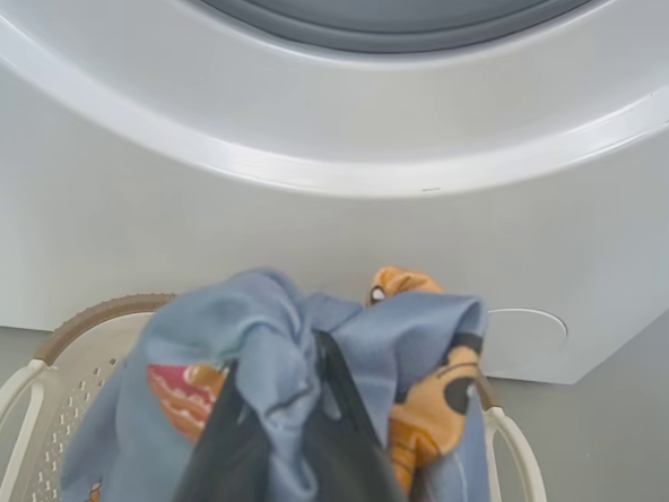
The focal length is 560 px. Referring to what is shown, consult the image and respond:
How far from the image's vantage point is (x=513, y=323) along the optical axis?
0.439 metres

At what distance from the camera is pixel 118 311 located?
1.102 ft

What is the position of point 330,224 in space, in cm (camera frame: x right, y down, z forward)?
(-0.3, -1.5, 33.6)

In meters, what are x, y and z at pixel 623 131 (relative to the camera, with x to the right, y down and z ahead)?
(0.145, -0.060, 0.288)

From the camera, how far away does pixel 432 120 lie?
0.967 ft

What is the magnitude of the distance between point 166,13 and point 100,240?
0.515 ft

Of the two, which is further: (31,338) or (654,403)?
(654,403)

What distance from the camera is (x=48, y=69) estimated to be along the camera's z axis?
249 mm

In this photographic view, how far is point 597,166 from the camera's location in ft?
0.988

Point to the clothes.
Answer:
[260,319]

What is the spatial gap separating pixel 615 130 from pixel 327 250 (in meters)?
0.172

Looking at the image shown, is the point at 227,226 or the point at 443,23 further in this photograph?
the point at 227,226

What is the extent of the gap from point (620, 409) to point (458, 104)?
0.385 meters

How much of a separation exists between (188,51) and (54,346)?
182mm

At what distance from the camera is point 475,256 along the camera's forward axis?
365 mm

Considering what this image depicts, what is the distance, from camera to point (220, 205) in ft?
1.044

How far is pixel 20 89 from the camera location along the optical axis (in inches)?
9.77

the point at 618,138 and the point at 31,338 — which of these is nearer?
the point at 618,138
